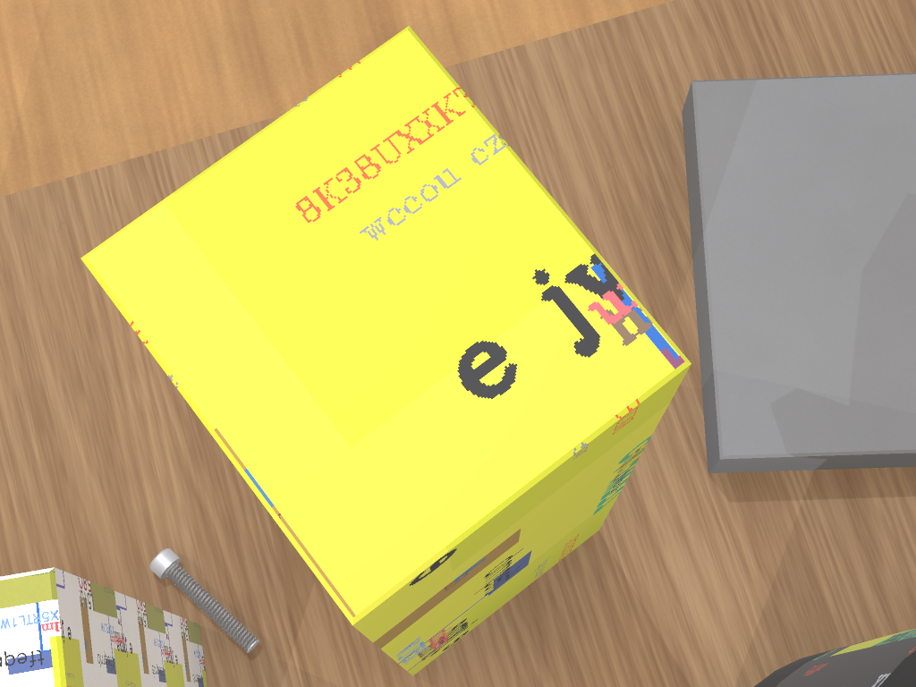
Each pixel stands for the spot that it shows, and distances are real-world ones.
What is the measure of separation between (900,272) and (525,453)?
0.730 feet

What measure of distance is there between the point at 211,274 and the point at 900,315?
9.44 inches

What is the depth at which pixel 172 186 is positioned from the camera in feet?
1.500

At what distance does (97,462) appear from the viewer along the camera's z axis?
436 mm

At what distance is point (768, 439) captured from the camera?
410 millimetres

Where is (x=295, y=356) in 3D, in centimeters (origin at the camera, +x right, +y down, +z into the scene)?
(-2.5, 0.2, 23.7)

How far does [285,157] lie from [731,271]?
20.5 centimetres

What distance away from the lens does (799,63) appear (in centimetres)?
46.4

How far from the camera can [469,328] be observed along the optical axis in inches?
9.37

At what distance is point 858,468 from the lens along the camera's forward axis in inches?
16.97

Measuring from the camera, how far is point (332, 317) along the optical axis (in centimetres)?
23.9

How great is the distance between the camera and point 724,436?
410 millimetres

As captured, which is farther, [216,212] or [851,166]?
[851,166]

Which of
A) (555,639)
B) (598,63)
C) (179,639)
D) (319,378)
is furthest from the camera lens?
(598,63)

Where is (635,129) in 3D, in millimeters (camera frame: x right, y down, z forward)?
(54, -65, 459)

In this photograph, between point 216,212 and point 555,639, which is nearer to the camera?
point 216,212

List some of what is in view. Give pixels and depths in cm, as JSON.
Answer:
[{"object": "box", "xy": [399, 347], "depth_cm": 23.8}]

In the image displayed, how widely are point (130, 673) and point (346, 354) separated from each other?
126 millimetres
